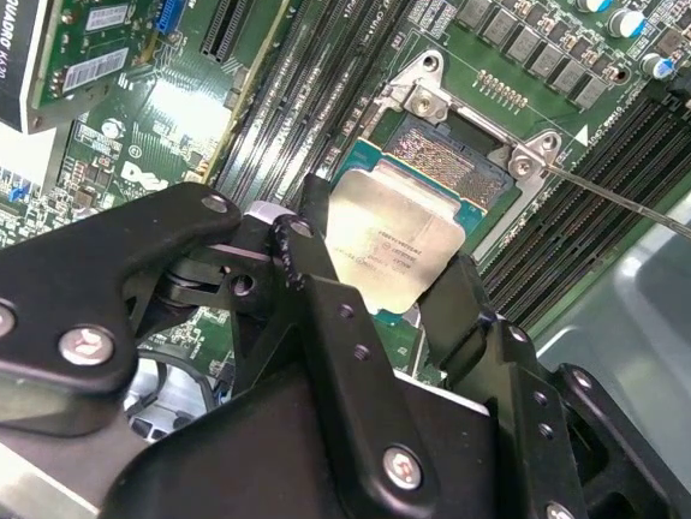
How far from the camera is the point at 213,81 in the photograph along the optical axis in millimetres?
178

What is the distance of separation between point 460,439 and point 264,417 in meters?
0.036

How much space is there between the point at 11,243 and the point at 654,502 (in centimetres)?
25.5

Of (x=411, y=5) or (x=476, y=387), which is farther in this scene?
(x=411, y=5)

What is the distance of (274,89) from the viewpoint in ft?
0.580

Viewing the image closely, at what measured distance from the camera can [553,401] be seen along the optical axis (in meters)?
0.094

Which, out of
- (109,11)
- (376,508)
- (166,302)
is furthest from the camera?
(109,11)

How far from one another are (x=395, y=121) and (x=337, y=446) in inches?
5.66

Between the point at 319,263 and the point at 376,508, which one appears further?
the point at 319,263

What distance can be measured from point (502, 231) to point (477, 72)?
2.65 inches

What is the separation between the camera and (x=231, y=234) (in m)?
0.105

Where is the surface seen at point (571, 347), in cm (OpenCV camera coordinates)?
(10.3, 4.0, 21.5)

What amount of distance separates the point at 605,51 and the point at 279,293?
0.493ft

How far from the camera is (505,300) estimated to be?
0.731 feet

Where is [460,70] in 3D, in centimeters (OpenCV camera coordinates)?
(4.2, -6.9, 17.2)

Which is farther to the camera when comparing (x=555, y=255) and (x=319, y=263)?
(x=555, y=255)

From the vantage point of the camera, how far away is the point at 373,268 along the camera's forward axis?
0.491 feet

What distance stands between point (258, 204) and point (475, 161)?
0.317 feet

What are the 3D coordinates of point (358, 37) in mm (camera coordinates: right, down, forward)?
(5, -78, 168)

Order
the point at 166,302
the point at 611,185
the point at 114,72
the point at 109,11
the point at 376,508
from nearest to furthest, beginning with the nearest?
the point at 376,508 → the point at 166,302 → the point at 109,11 → the point at 114,72 → the point at 611,185

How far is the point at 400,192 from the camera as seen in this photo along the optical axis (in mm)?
136

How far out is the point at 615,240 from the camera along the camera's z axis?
0.202 metres

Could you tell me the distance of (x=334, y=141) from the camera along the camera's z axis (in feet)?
0.614
